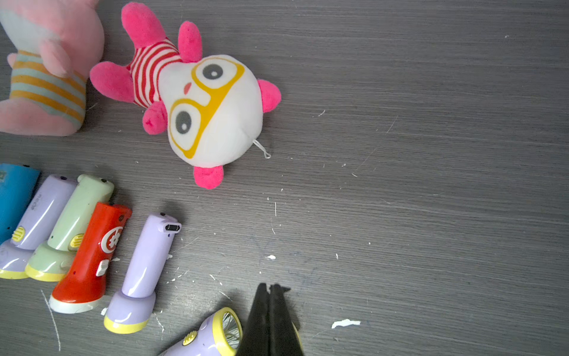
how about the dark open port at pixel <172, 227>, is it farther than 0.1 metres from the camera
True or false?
True
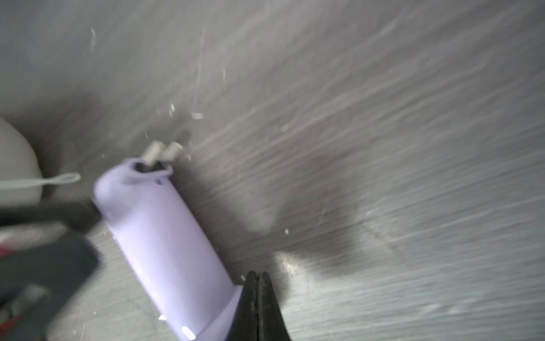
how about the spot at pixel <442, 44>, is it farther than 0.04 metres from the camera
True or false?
True
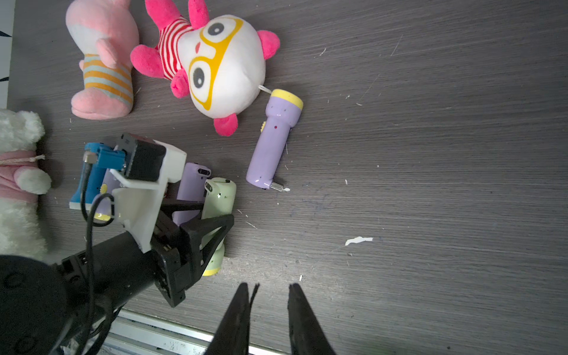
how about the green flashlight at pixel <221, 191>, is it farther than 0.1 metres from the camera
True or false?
True
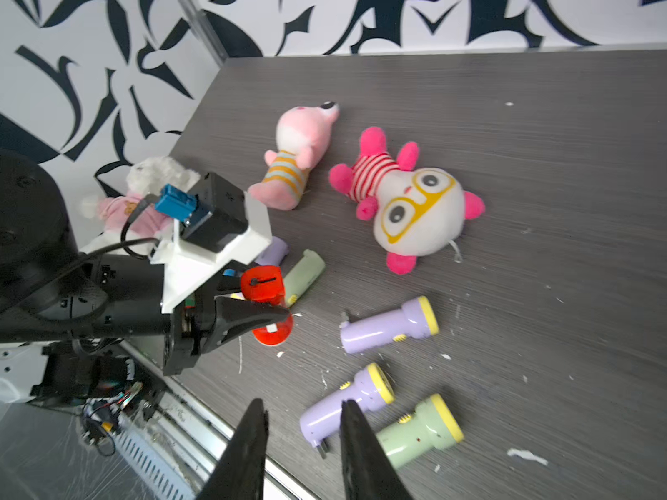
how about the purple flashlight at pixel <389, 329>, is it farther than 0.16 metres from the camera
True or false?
True
